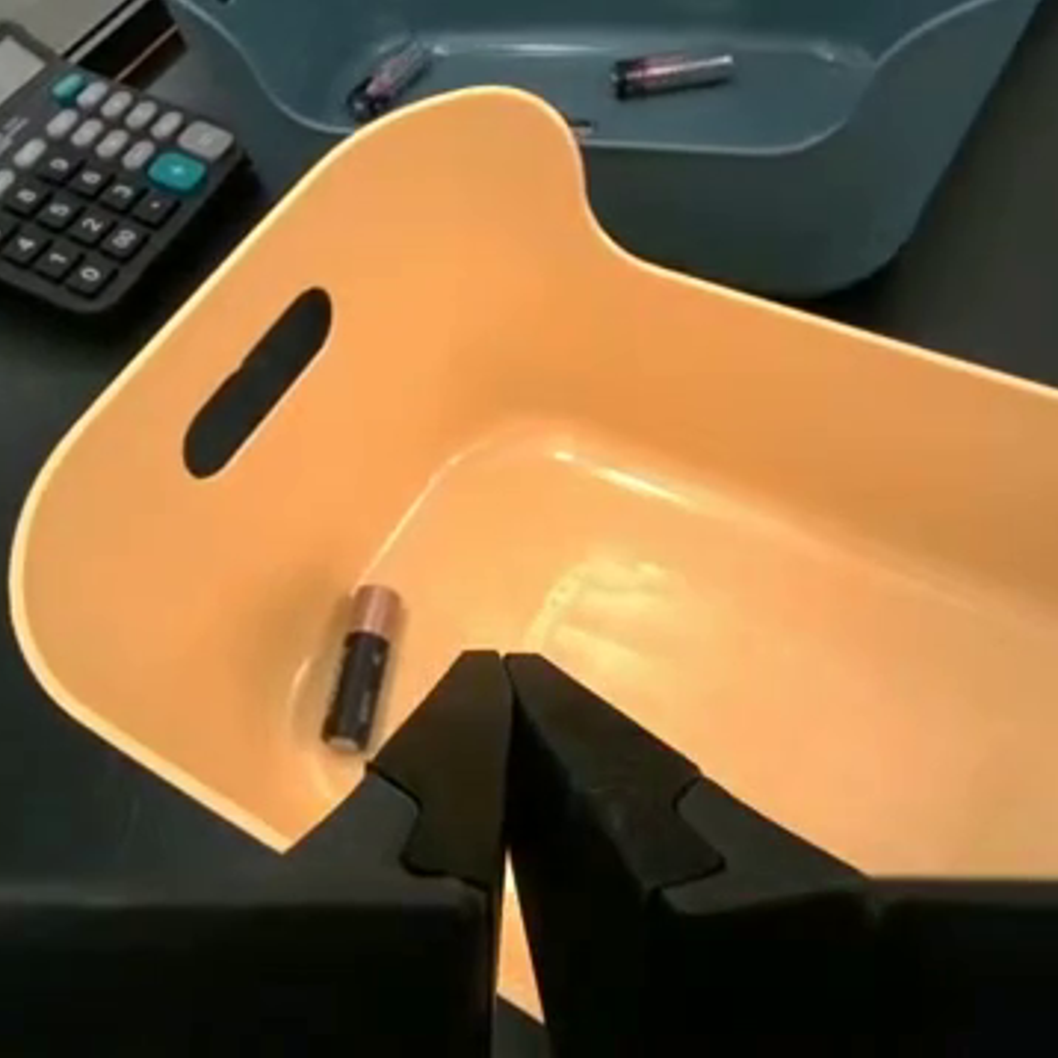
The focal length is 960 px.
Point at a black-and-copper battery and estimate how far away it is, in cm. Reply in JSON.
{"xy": [373, 604], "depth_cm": 29.8}
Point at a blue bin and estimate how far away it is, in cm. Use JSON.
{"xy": [766, 172], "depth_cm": 30.0}
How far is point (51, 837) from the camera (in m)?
0.287
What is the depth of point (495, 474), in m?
0.326
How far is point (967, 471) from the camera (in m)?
0.252
